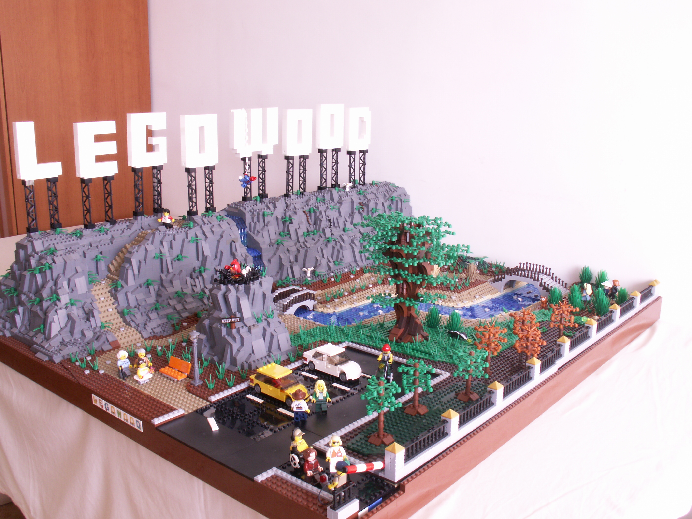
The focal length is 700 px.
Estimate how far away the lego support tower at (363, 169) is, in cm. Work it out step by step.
Opposite edges: (363, 149), (360, 184)
Real span ≈ 8.8 cm
Span in the image = √((363 − 360)² + (184 − 149)²) = 35 px
Depth = focal length × real span / span in the image = 700 × 8.8 / 35 = 176.0 cm
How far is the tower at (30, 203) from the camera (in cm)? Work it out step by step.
Opposite edges: (28, 180), (32, 232)
Real span ≈ 9.7 cm
Span in the image = √((32 − 28)² + (232 − 180)²) = 52 px
Depth = focal length × real span / span in the image = 700 × 9.7 / 52 = 130.6 cm
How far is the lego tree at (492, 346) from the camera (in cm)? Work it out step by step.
Opposite edges: (490, 322), (490, 375)
Real span ≈ 7.9 cm
Span in the image = 375 − 322 = 53 px
Depth = focal length × real span / span in the image = 700 × 7.9 / 53 = 104.3 cm
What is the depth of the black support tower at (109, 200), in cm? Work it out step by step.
Opposite edges: (108, 176), (110, 224)
Real span ≈ 9.5 cm
Span in the image = √((110 − 108)² + (224 − 176)²) = 48 px
Depth = focal length × real span / span in the image = 700 × 9.5 / 48 = 138.5 cm
